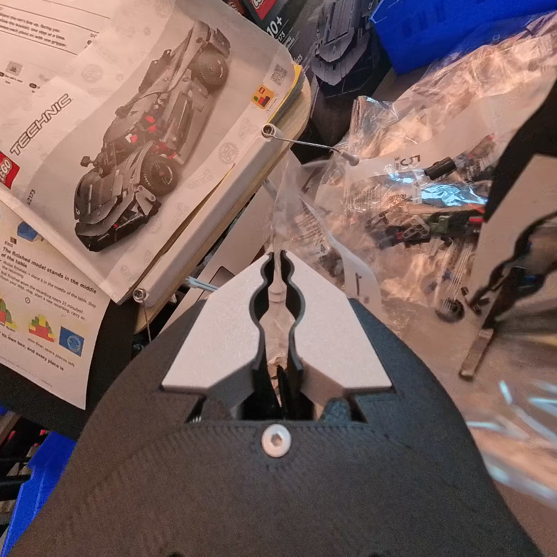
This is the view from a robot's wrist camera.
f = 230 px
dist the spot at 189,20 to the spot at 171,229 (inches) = 7.7
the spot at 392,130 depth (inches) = 12.1
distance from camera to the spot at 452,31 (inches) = 13.3
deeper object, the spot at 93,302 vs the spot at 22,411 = spot at 22,411
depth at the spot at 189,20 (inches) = 8.6
